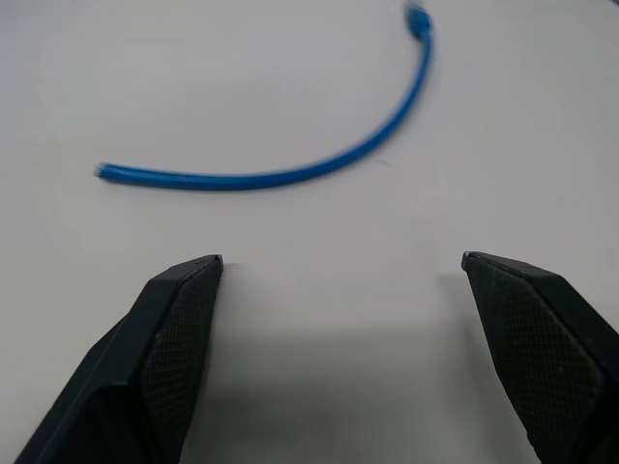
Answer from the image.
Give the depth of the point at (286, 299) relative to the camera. About 101 mm
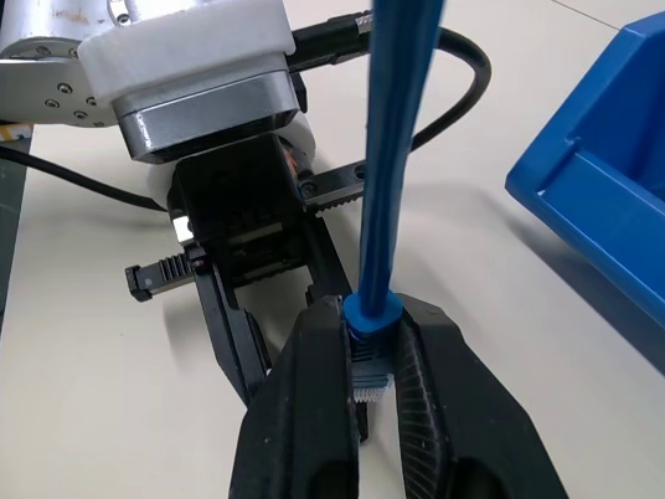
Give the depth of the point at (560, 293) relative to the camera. About 192 mm
